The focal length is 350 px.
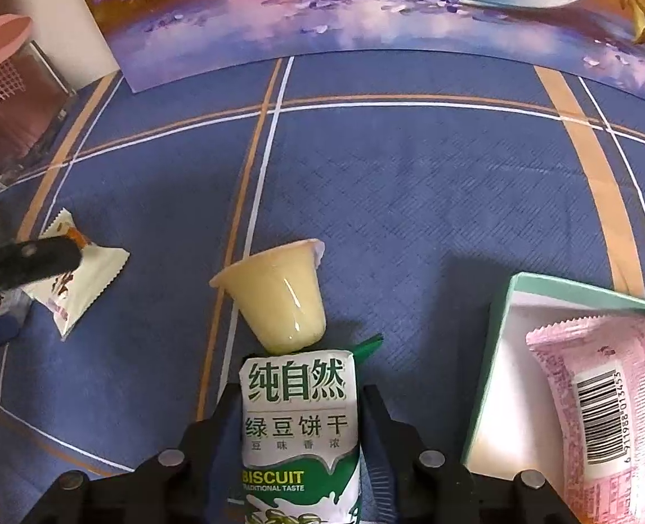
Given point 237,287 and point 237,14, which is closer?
point 237,287

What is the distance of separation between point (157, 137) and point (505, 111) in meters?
0.241

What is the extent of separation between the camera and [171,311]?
0.162 metres

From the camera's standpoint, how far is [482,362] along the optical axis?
0.418 feet

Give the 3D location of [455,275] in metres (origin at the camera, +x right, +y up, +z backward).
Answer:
(0.059, -0.005, -0.146)

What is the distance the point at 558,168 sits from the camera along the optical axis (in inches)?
6.32

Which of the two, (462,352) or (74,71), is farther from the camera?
(74,71)

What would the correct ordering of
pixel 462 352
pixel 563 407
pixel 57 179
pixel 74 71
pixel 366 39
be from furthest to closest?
pixel 74 71 → pixel 57 179 → pixel 366 39 → pixel 462 352 → pixel 563 407

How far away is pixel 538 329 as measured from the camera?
0.110m

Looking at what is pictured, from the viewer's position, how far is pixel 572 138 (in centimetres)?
16.8

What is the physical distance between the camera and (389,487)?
66 mm

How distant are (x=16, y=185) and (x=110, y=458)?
330 mm

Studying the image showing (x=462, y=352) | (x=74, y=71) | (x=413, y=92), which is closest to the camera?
(x=462, y=352)

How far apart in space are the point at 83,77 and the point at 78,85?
0.55 inches

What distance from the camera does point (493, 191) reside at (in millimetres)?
160

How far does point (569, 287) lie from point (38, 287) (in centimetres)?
28.1

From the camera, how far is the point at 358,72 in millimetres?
217

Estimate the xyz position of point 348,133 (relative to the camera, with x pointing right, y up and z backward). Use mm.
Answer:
(16, 75, -191)

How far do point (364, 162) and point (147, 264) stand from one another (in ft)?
0.435

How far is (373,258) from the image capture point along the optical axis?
15.5 centimetres

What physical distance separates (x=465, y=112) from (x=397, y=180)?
0.241ft

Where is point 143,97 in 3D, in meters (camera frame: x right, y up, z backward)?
(-0.159, 0.157, -0.262)

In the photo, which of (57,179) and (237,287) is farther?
(57,179)
